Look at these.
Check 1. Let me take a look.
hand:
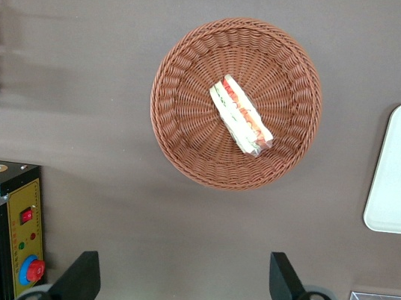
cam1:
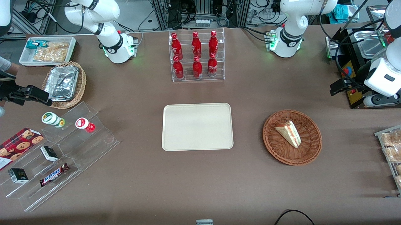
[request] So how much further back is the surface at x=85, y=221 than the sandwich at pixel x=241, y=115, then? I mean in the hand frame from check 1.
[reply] 165 mm
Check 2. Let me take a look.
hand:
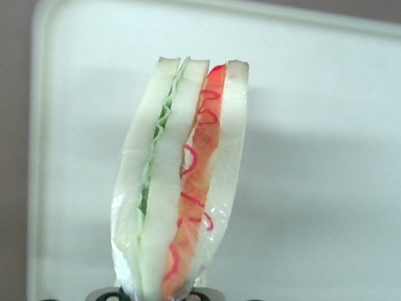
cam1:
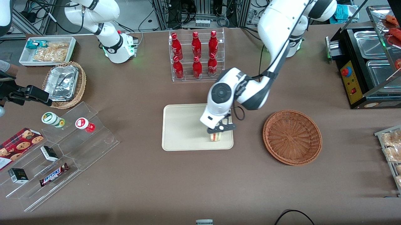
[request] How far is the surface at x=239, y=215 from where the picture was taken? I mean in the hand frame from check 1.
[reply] 603 mm
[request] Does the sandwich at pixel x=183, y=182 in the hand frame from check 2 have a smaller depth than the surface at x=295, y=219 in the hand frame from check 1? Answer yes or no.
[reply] yes
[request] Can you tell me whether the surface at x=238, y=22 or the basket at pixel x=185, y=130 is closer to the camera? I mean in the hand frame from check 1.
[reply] the surface at x=238, y=22
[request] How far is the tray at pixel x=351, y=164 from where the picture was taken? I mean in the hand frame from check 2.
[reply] 263 mm
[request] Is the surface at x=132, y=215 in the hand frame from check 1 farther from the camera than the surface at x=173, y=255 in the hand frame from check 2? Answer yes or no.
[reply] yes
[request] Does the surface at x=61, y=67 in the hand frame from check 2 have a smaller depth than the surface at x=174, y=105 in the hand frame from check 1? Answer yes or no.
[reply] yes
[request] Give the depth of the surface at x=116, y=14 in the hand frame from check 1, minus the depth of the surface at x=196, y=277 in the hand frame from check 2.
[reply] 409 mm
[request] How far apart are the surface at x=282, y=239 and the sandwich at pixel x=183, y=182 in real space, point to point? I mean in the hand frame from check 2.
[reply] 170 mm
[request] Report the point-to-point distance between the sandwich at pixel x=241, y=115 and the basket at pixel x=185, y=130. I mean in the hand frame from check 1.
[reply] 133 mm
